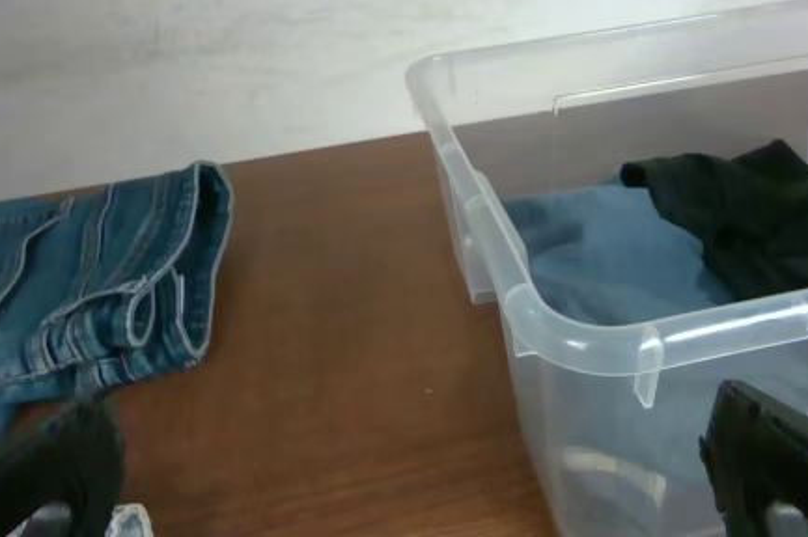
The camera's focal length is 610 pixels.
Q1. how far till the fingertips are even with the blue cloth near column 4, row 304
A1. 232mm

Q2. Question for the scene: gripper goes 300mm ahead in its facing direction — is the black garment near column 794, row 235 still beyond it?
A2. no

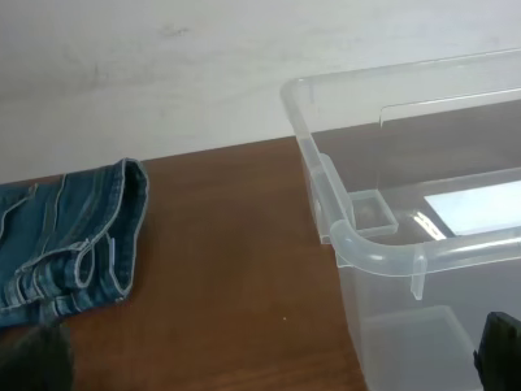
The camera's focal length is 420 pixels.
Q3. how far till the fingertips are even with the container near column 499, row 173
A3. 348mm

